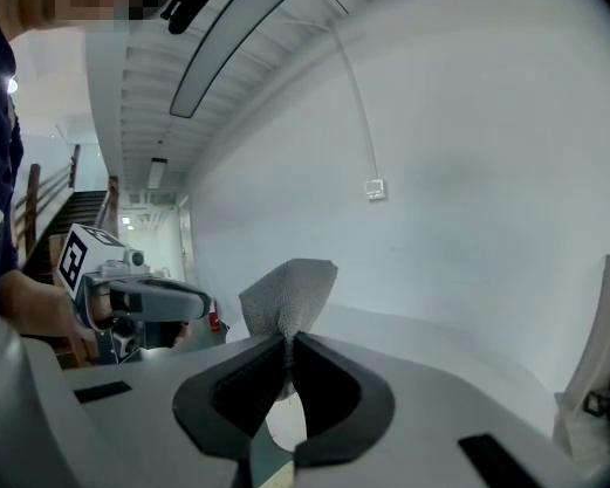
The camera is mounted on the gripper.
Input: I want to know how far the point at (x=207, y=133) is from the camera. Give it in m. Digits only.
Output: 1.81
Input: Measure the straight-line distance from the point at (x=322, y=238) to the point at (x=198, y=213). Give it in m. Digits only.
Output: 2.20
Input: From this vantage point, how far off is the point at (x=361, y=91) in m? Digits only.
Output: 0.71
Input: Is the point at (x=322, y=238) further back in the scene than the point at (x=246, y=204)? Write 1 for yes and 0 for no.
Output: 0
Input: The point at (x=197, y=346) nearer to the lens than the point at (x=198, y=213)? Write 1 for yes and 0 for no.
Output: 1
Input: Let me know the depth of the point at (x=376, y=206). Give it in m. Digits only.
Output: 0.76
